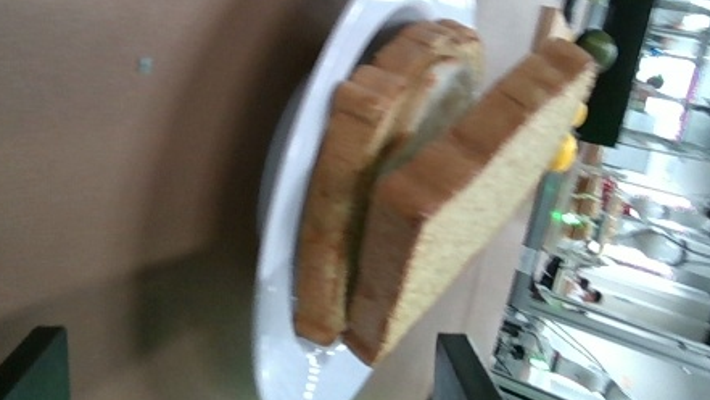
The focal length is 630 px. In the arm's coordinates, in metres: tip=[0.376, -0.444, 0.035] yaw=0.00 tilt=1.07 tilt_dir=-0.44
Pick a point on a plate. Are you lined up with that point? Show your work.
Plate: pixel (306, 381)
Where the gripper would land if it went straight down: (122, 305)
Gap right in the picture ≈ 0.058 m
Gap up in the picture ≈ -0.072 m
Picture right, in the arm's axes = (cos(yaw), sin(yaw)) = (cos(0.00), sin(0.00)) = (1.000, 0.000)
Picture up, in the arm's axes = (-sin(yaw), cos(yaw)) = (0.000, 1.000)
Move = gap right × picture right + gap up × picture up = 0.058 × (1.000, 0.000) + (-0.072) × (0.000, 1.000) = (0.058, -0.072) m
Goal = tip + move = (0.376, -0.444) + (0.058, -0.072) = (0.434, -0.516) m
Length of the move = √(0.058² + (-0.072)²) = 0.092 m
Lined up (within 0.02 m)? 0.092 ≥ 0.02, so no
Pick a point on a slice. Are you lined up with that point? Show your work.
Slice: pixel (438, 208)
Where the gripper would land if it went straight down: (122, 305)
Gap right in the picture ≈ 0.070 m
Gap up in the picture ≈ 0.017 m
Picture right, in the arm's axes = (cos(yaw), sin(yaw)) = (cos(0.00), sin(0.00)) = (1.000, 0.000)
Picture up, in the arm's axes = (-sin(yaw), cos(yaw)) = (0.000, 1.000)
Move = gap right × picture right + gap up × picture up = 0.070 × (1.000, 0.000) + 0.017 × (0.000, 1.000) = (0.070, 0.017) m
Goal = tip + move = (0.376, -0.444) + (0.070, 0.017) = (0.446, -0.427) m
Length of the move = √(0.070² + 0.017²) = 0.072 m
Lined up (within 0.02 m)? 0.072 ≥ 0.02, so no
